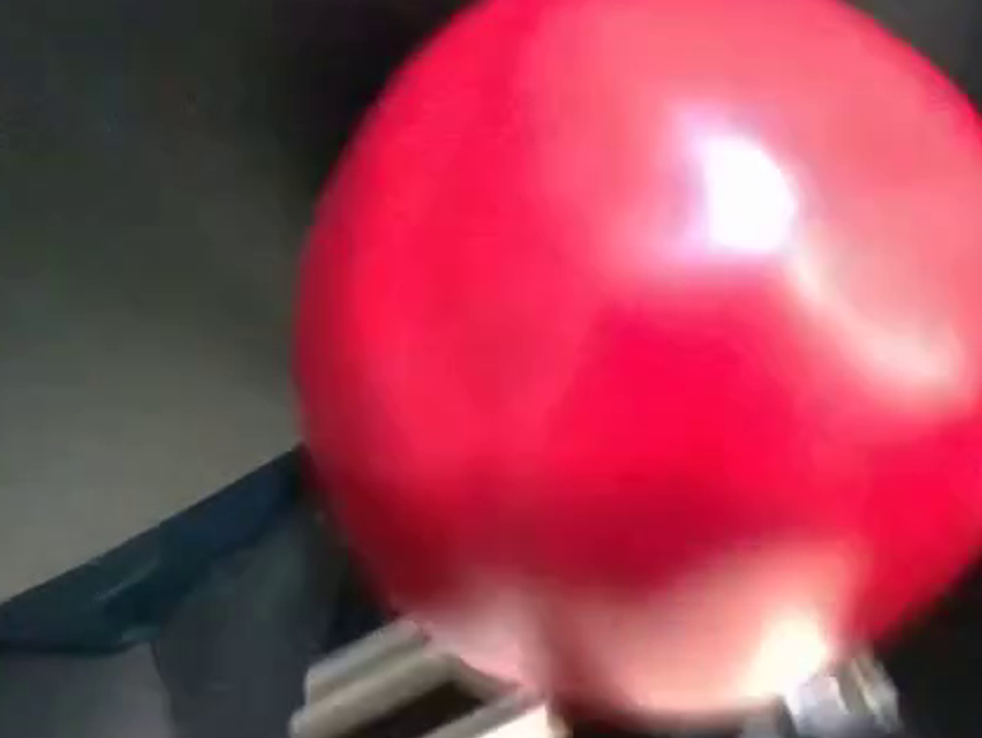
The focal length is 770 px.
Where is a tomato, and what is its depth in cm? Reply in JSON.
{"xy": [677, 327], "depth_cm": 6.4}
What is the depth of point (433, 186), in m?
0.070
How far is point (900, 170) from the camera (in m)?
0.067
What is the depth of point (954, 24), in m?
0.119
